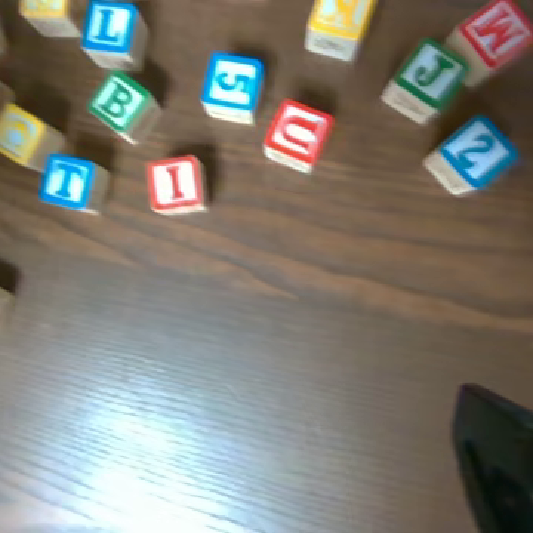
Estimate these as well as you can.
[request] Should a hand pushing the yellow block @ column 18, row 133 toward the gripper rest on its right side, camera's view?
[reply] no
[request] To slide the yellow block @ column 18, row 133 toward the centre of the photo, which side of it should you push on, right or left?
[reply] left
